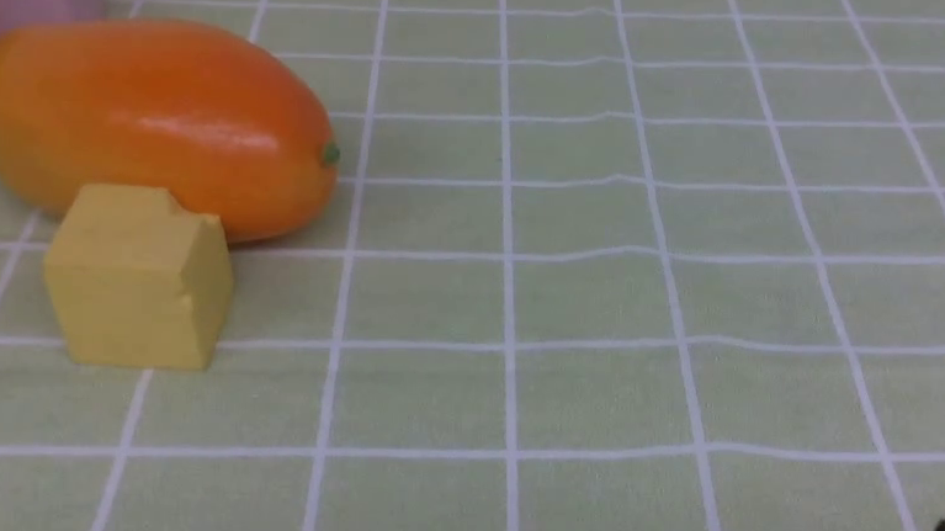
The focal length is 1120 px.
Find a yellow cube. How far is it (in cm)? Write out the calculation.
Position in the image: (137, 255)
Endpoints: (45, 271), (233, 282)
Apparent span = sqrt((233 - 45)^2 + (282 - 271)^2) = 188 px
Physical span: about 5.0 cm
Depth = focal length * physical span / apparent span = 1120 * 5.0 / 188 = 29.8 cm
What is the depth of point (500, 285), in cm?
33.6
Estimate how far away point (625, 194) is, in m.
0.371
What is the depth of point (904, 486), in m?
0.286
